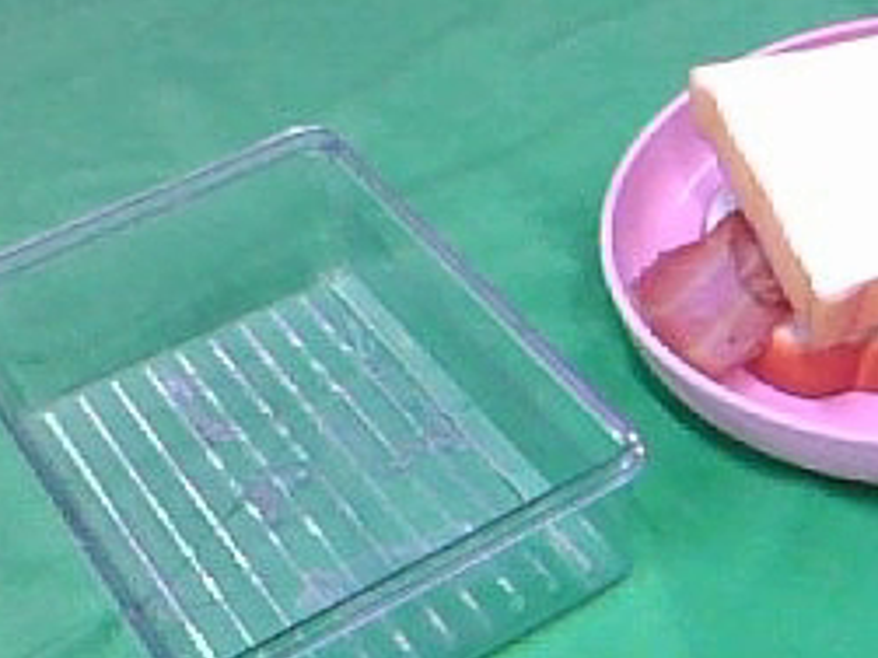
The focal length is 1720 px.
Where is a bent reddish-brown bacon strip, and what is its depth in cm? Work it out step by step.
Position in the image: (711, 299)
Endpoints: (658, 336), (769, 269)
Size in pixels = sqrt((769 - 658)**2 + (336 - 269)**2) = 130 px
True size ~ 3.8 cm
Distance = focal length * true size / size in pixels = 1720 * 3.8 / 130 = 50.3 cm
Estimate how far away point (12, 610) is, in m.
0.49
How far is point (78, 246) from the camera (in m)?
0.53
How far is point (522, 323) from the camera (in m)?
0.48
